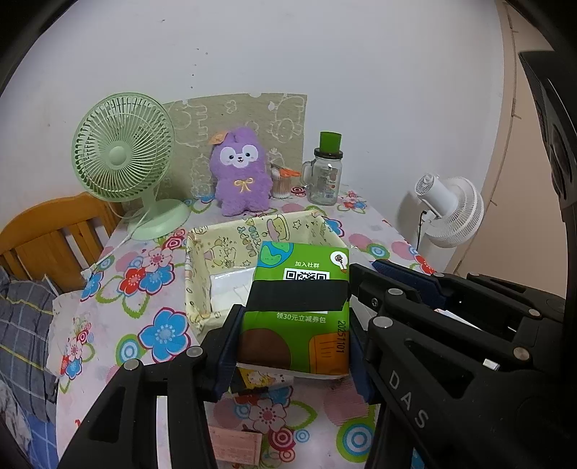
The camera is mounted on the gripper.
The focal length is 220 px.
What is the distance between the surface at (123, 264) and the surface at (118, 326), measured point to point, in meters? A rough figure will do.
0.16 m.
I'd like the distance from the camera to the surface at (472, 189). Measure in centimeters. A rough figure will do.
57 cm.
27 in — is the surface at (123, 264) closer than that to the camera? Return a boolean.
True
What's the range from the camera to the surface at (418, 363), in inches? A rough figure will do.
2 in.
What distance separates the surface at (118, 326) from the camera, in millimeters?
256 mm.
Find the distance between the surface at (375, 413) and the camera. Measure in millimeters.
194 mm.
